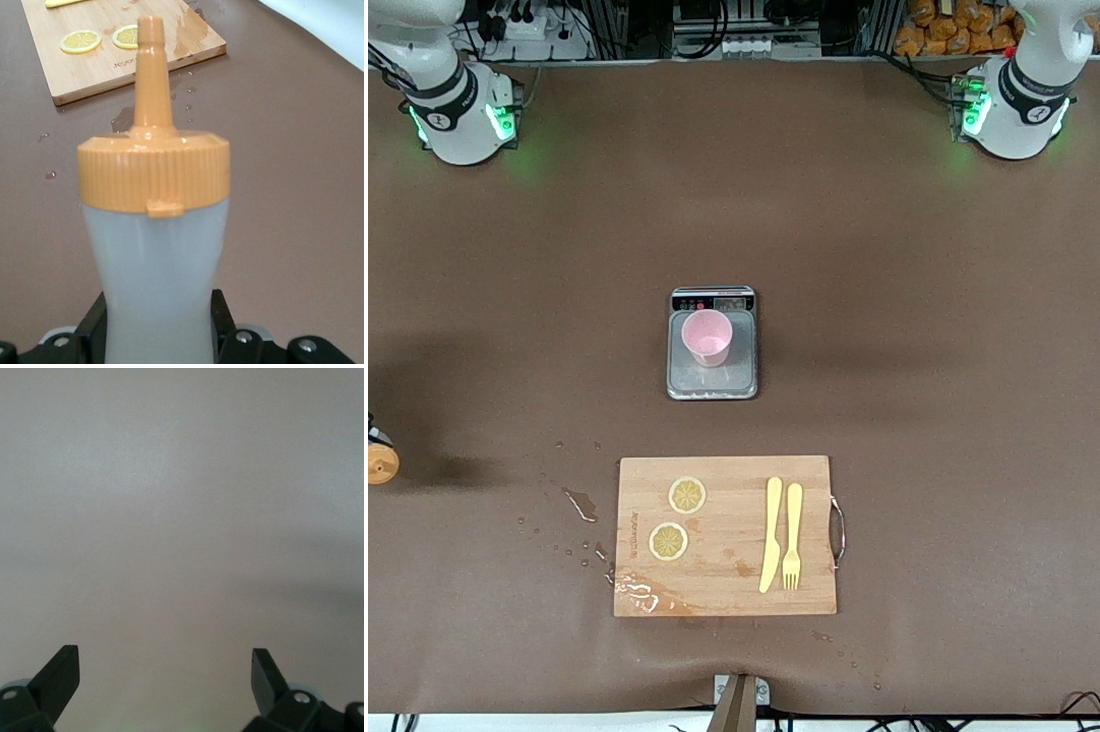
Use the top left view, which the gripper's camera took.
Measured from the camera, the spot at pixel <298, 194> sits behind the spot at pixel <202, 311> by 0.197 meters.
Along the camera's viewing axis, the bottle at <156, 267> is 0.121 meters out.
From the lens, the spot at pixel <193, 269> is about 0.126 meters away.
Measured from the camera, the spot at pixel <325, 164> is 0.353 meters away.
